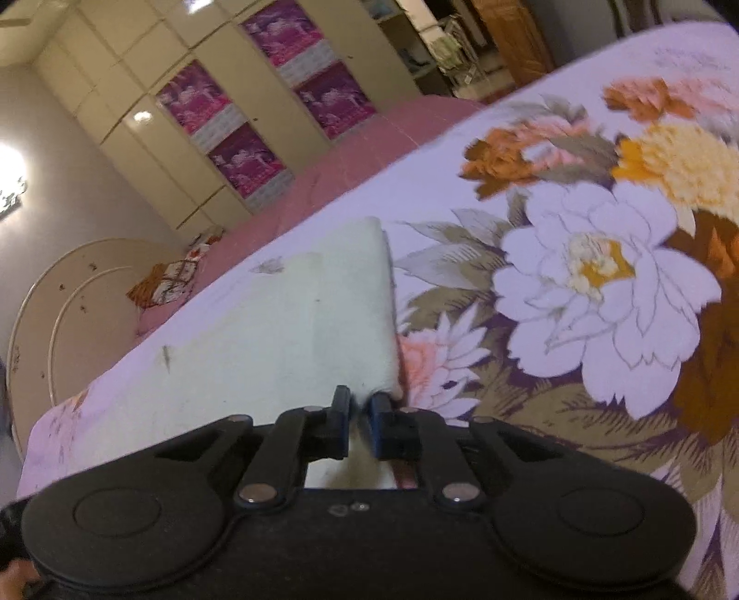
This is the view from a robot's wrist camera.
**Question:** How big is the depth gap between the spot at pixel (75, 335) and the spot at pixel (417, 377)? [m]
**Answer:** 1.02 metres

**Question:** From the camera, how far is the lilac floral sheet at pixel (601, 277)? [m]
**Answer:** 0.14 metres

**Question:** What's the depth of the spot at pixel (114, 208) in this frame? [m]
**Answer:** 1.84 metres

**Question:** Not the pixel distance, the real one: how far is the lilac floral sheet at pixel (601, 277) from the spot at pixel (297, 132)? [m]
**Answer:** 2.46 metres

